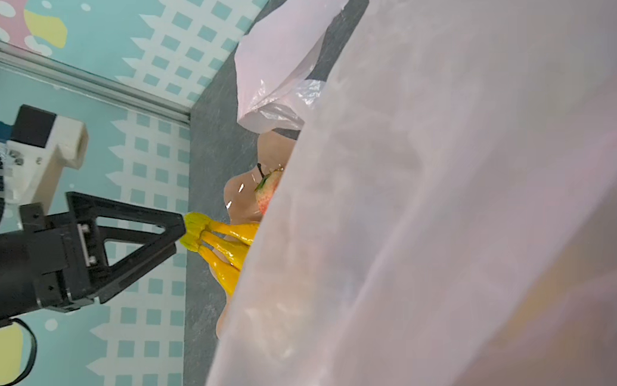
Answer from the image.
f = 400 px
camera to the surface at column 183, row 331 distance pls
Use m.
0.811 metres

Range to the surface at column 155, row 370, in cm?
75.0 centimetres

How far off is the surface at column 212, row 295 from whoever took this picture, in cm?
66.9 centimetres

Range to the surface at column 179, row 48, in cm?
81.9 centimetres

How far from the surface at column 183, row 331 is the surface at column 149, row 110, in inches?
18.7 inches

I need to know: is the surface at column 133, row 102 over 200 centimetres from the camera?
no

